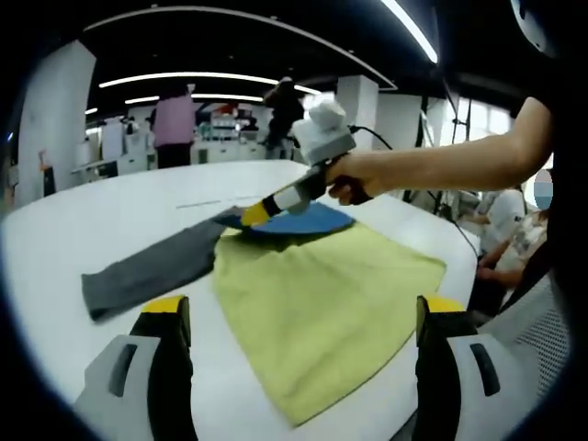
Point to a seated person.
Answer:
[515,248]

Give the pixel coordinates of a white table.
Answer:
(82,225)

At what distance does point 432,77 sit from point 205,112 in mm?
5912

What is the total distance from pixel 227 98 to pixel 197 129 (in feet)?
4.24

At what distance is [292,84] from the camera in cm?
214.4

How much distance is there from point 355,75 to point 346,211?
15.389 ft

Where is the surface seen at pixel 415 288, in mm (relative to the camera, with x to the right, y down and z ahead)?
(179, 115, 254)

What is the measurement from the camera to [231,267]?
25.9 centimetres

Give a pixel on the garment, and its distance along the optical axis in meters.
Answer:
(322,295), 0.239 meters

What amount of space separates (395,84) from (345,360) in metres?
5.52

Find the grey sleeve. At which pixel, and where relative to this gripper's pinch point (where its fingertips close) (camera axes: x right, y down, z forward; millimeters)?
[152,271], offset (-219, 31, 92)

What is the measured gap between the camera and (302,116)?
2371 mm

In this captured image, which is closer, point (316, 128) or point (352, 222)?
point (316, 128)

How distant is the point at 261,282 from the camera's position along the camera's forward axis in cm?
24.5

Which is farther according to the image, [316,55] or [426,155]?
[316,55]

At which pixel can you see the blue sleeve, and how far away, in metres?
(308,221), 0.417 metres

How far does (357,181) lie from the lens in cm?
24.5

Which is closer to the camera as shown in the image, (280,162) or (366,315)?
(366,315)

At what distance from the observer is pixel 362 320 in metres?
0.20

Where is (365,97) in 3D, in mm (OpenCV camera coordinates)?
(1486, -2780, 3818)

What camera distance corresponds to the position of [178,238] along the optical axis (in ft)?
1.01

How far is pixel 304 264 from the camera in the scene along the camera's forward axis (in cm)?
29.5
